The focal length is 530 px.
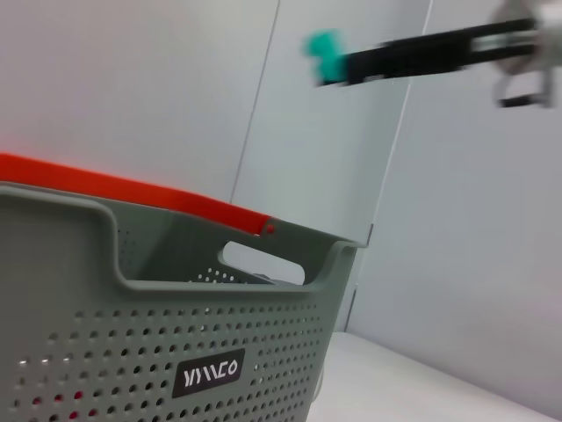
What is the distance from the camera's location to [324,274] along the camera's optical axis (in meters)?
0.399

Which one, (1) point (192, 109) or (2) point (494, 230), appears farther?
(2) point (494, 230)

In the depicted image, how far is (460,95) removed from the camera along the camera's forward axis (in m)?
0.910

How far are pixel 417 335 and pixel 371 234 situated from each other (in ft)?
0.634

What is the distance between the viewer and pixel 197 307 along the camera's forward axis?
0.304 metres

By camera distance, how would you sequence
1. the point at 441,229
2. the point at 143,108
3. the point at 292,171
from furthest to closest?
the point at 441,229 > the point at 292,171 > the point at 143,108

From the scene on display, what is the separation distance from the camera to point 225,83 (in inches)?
24.84

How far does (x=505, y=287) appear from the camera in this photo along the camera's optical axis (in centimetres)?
85.3

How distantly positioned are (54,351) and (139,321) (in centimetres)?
4.3

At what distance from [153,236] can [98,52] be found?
196mm

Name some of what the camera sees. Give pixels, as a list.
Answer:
- teal block [322,47]

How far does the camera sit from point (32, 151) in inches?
19.07

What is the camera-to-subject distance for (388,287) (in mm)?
957

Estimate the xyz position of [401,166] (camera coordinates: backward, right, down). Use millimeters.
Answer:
(-958, 226, -86)

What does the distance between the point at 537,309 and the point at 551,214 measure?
5.78 inches

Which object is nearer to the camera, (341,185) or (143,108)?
(143,108)

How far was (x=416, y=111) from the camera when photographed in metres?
0.950

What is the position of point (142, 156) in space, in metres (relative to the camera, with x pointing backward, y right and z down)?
(-0.569, -0.141, -0.061)
